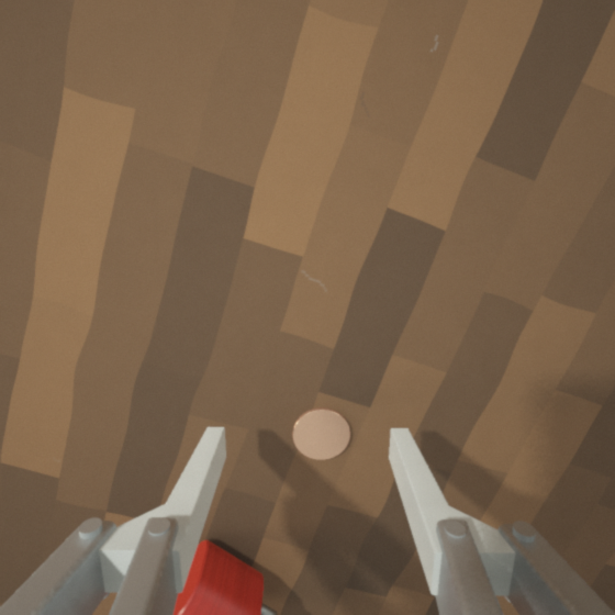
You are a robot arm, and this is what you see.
Query: I need to know if the point at (x=457, y=75) is closer than 0.18 m to the camera.
[A] No
[B] Yes
Result: B
Query: Measure the straight-line distance from the point at (x=432, y=192) to the point at (x=532, y=228).
[A] 0.074 m
[B] 0.037 m
[C] 0.053 m
Result: B
Query: Checking: how far is the charger located at (x=221, y=585) from the coin located at (x=321, y=433)?
[A] 0.047 m
[B] 0.068 m
Result: B
Query: Based on this photo, what's the distance between the point at (x=457, y=75) and the point at (x=297, y=208)?
[A] 0.035 m
[B] 0.063 m
[C] 0.113 m
Result: B
Query: Checking: how far is the coin located at (x=321, y=433) from my camera right now?
[A] 0.159 m
[B] 0.230 m
Result: A
Query: From this vantage point, how far off is the charger located at (x=221, y=585)?
[A] 0.156 m
[B] 0.087 m
Result: A
